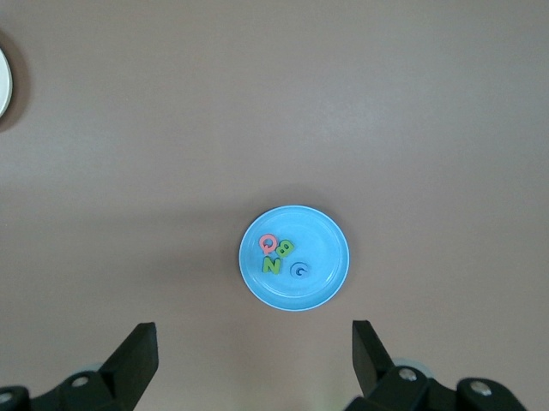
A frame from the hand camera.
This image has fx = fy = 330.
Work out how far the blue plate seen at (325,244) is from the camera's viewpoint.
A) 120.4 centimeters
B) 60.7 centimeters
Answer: B)
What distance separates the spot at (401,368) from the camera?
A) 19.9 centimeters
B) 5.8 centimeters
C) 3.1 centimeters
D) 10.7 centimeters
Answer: D)
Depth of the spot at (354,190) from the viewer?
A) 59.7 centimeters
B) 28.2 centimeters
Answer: A)
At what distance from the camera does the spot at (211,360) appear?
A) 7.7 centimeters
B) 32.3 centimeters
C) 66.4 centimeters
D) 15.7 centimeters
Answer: C)
